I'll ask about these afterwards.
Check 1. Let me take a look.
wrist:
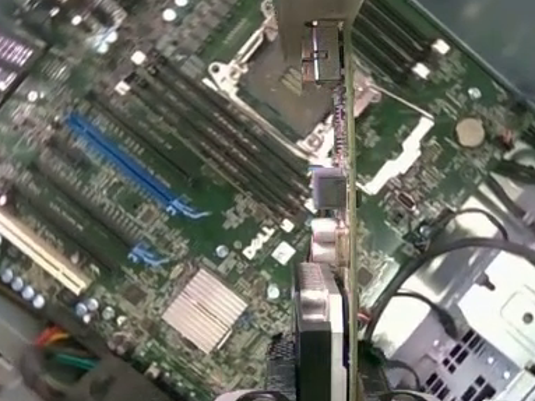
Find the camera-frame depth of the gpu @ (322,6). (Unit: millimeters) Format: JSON {"answer_mm": 138}
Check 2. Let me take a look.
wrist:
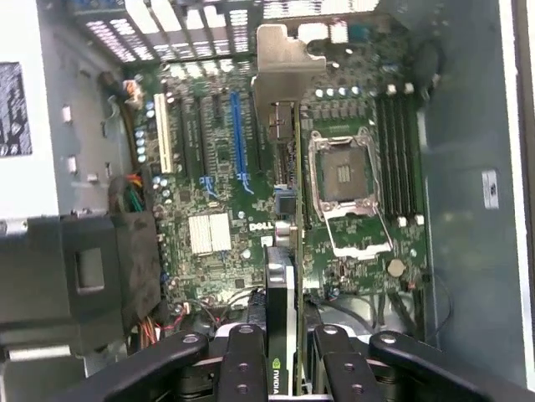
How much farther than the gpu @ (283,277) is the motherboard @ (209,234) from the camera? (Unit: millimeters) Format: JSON {"answer_mm": 233}
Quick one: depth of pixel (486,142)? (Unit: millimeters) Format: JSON {"answer_mm": 266}
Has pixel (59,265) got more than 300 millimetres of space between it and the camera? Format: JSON {"answer": false}
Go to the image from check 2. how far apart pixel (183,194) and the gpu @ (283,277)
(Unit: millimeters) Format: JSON {"answer_mm": 259}
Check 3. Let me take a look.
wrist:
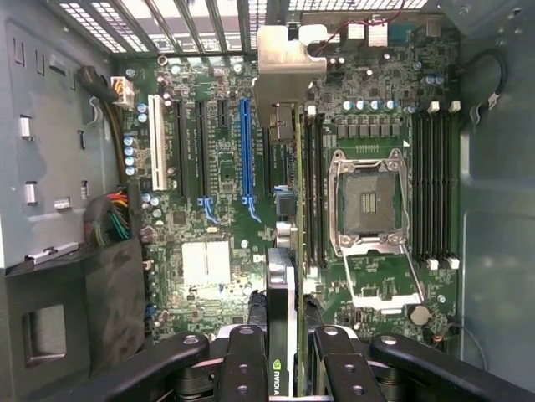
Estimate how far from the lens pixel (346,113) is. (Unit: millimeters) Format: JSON {"answer_mm": 312}
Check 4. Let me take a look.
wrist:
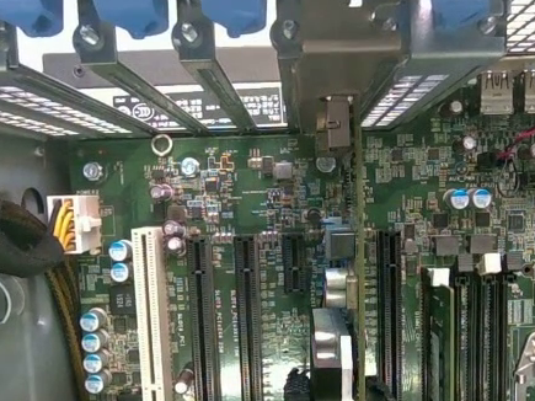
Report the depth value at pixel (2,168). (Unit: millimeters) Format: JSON {"answer_mm": 183}
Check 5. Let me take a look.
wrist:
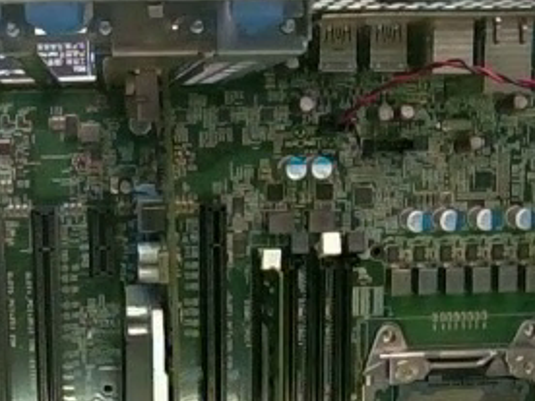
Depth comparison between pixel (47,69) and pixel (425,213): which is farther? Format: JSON {"answer": "pixel (425,213)"}
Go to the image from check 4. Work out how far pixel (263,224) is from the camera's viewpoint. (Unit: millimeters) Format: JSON {"answer_mm": 211}
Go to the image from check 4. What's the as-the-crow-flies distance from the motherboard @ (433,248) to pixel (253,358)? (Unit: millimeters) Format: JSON {"answer_mm": 93}
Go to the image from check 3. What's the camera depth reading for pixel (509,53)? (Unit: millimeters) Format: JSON {"answer_mm": 252}
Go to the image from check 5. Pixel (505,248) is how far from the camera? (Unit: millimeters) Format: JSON {"answer_mm": 309}
